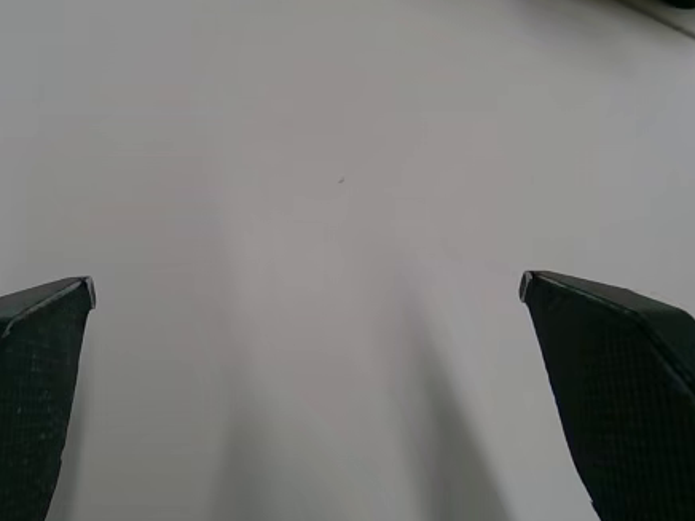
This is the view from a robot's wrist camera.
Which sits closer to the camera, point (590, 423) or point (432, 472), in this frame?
point (590, 423)
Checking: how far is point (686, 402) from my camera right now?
0.068m
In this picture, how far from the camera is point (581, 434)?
0.088m
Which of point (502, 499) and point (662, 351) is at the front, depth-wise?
point (662, 351)
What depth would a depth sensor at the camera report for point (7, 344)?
0.068m
